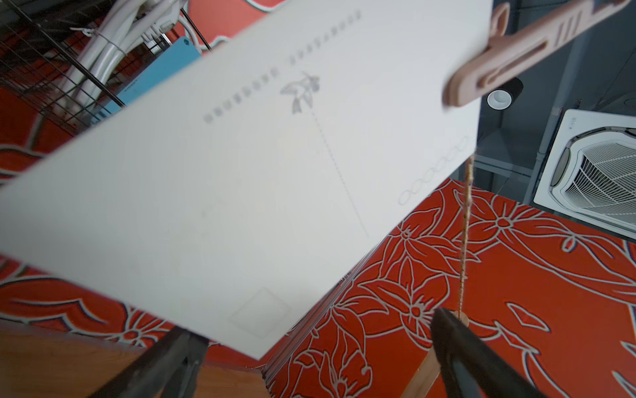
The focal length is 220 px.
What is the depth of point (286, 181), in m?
0.069
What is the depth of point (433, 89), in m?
0.084
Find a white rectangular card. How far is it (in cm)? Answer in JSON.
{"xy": [213, 206], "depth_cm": 6.1}
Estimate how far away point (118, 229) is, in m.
0.051
